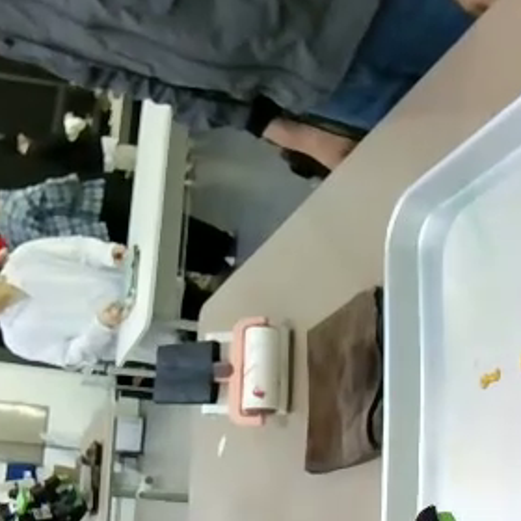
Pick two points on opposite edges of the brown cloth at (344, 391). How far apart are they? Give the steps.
Physical size ≈ 16.6 cm
Endpoints: (343, 468), (346, 304)
Size in pixels = √((346 − 343)² + (468 − 304)²) = 164 px
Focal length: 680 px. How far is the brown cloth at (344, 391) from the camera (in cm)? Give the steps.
Depth = focal length × physical size / size in pixels = 680 × 16.6 / 164 = 68.8 cm
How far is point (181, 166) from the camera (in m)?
2.172
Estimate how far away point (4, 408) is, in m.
5.798
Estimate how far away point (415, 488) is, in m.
0.515
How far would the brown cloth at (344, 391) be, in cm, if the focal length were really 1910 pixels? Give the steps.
Depth = focal length × physical size / size in pixels = 1910 × 16.6 / 164 = 193.3 cm
